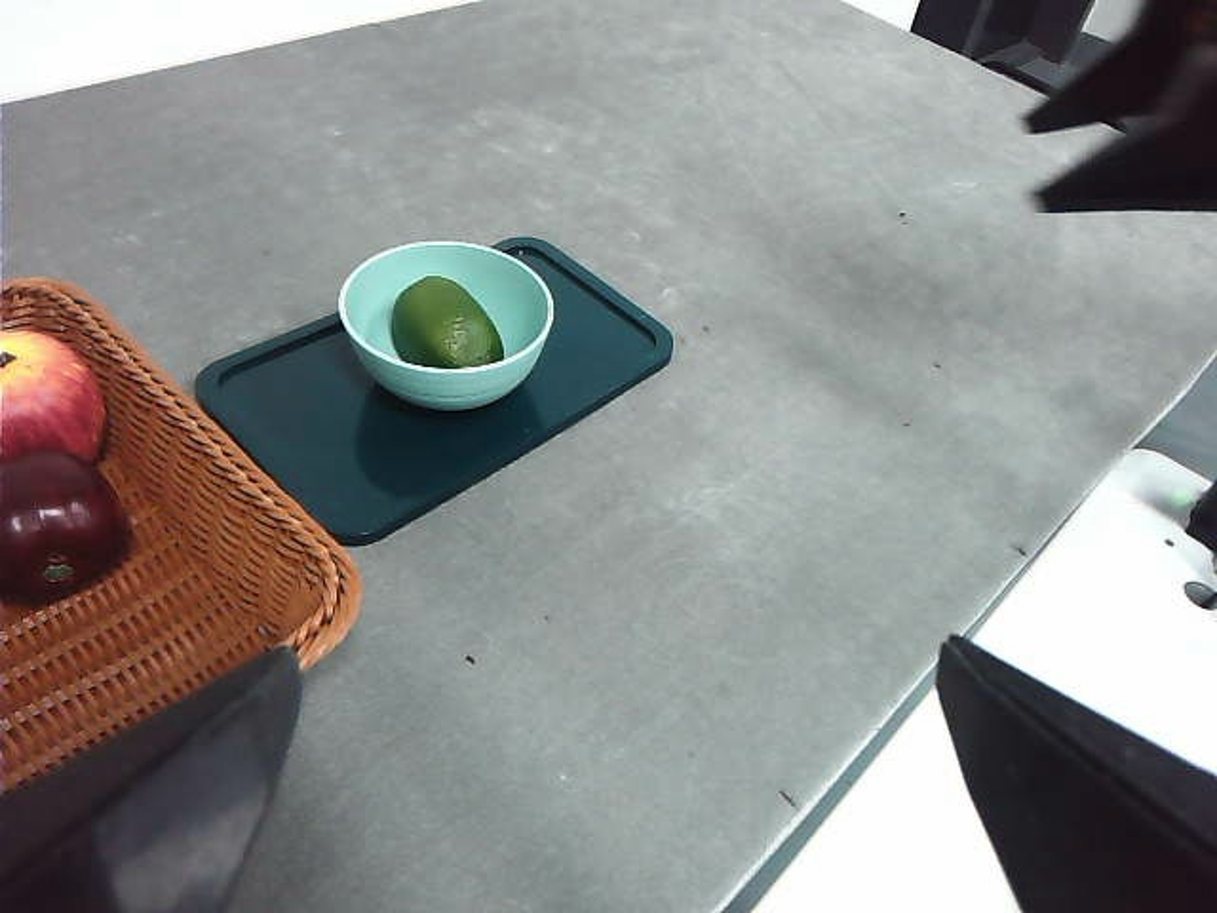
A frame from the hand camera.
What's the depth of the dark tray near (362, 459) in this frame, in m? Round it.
0.49 metres

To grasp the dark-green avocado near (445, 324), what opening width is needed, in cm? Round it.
6 centimetres

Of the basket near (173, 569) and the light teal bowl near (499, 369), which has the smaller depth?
the basket

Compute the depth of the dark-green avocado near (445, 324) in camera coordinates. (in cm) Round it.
51 centimetres

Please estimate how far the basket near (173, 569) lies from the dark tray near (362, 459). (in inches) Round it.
4 inches

